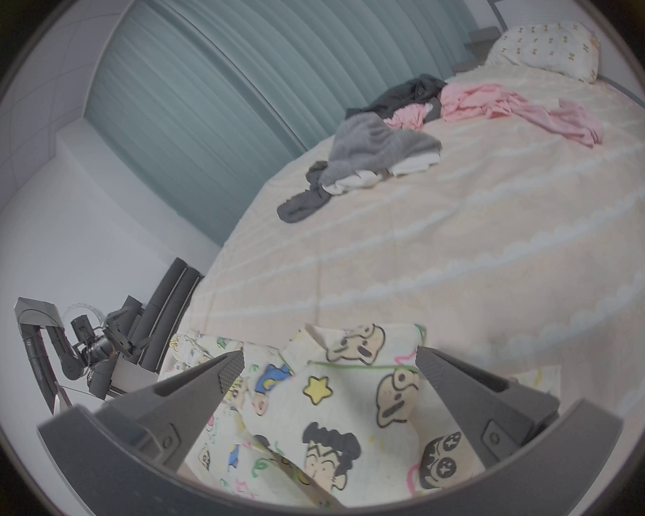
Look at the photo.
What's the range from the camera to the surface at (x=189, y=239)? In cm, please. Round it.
around 191 cm

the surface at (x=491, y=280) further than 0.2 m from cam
no

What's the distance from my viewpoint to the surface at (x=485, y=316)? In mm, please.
around 103 mm

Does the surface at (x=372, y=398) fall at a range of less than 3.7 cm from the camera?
no

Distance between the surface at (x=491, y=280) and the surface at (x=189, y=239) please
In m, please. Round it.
around 2.52 m

